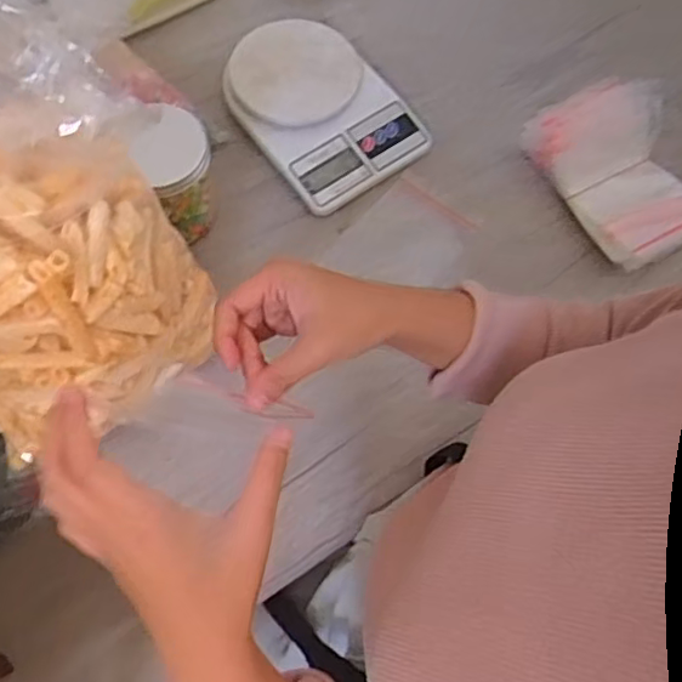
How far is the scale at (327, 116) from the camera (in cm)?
71.3
